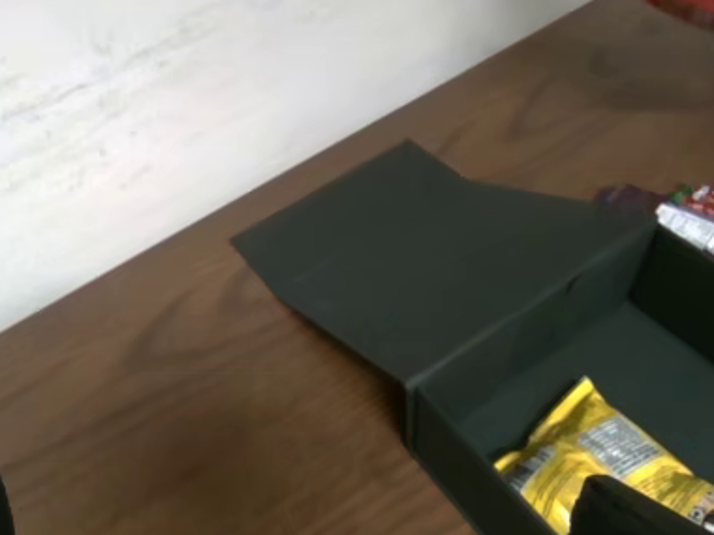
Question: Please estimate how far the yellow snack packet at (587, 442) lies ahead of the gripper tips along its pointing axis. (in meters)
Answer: 0.206 meters

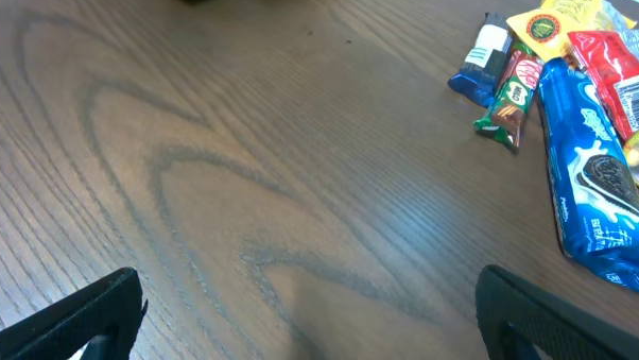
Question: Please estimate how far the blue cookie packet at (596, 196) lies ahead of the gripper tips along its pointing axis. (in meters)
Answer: 0.110 meters

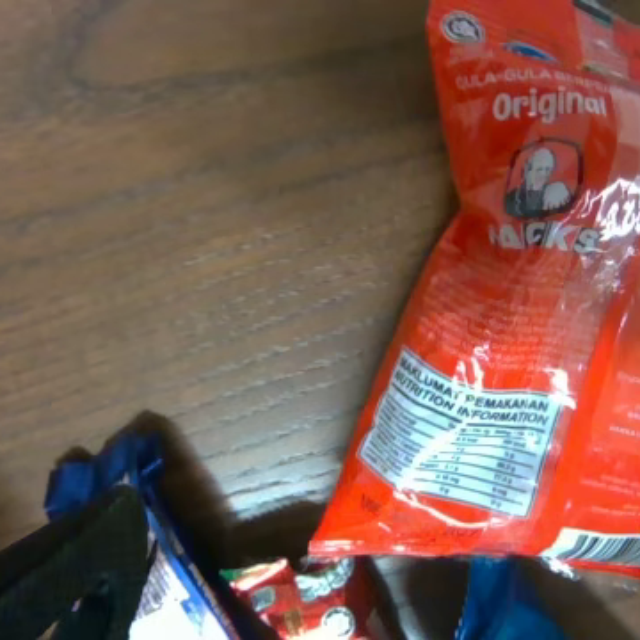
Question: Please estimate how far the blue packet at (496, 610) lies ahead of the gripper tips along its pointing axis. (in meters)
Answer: 0.044 meters

